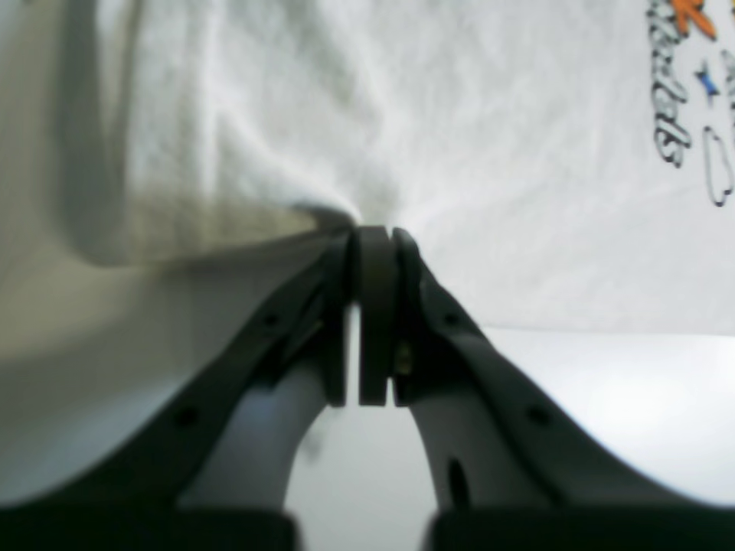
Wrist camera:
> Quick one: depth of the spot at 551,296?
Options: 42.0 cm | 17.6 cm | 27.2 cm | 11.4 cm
17.6 cm
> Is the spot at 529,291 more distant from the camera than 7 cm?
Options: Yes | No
Yes
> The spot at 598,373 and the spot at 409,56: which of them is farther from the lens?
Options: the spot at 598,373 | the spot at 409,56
the spot at 598,373
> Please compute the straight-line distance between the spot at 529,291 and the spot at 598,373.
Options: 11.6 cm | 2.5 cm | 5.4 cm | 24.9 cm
5.4 cm
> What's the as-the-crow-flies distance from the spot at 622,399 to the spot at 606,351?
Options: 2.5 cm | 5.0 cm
2.5 cm
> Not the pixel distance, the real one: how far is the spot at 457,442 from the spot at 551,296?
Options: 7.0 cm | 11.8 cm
11.8 cm
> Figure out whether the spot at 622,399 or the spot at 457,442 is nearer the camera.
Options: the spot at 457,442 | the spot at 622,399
the spot at 457,442
